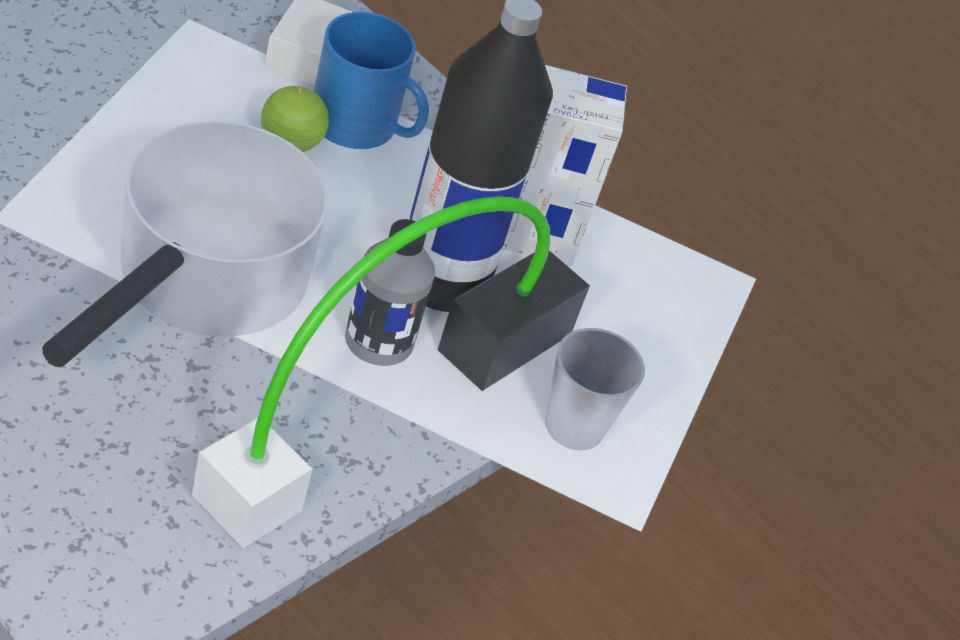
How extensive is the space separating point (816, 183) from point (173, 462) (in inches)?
75.63

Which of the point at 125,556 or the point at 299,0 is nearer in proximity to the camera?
the point at 125,556

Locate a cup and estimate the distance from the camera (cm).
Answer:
(595, 371), 152.9 cm

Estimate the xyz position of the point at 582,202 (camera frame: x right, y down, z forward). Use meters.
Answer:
(0.093, -0.106, 1.613)

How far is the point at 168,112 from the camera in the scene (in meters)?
1.692

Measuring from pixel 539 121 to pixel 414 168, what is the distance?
0.285 metres

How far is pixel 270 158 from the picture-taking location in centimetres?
157.9

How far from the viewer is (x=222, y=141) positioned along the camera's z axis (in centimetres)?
157.3

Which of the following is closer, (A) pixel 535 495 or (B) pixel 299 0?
(B) pixel 299 0

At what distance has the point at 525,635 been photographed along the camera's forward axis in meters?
2.354

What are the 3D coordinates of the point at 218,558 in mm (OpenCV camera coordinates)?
(-201, 183, 1371)

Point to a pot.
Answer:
(211, 215)

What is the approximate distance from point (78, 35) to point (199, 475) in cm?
56.4

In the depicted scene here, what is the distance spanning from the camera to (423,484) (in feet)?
4.799

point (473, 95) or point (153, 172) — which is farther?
point (153, 172)

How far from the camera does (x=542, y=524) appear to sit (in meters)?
2.484

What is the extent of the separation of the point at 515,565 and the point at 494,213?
100.8cm

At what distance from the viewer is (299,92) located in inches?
65.15

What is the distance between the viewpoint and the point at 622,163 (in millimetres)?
3039
